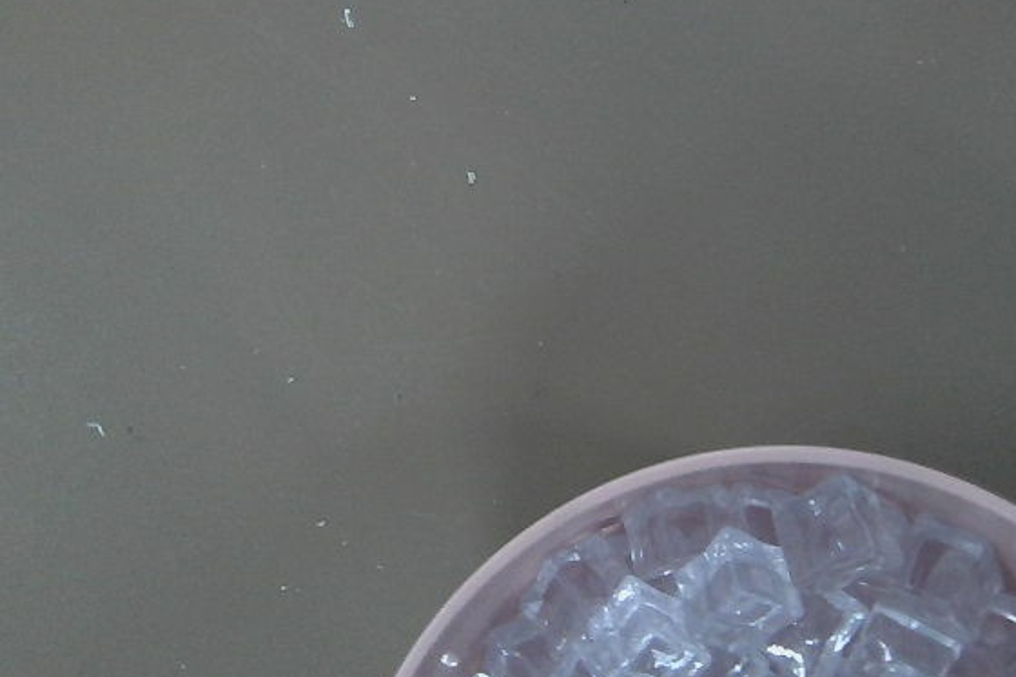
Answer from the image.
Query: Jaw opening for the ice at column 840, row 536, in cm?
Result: 2.9 centimetres.
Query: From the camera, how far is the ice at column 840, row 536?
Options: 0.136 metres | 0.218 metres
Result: 0.218 metres
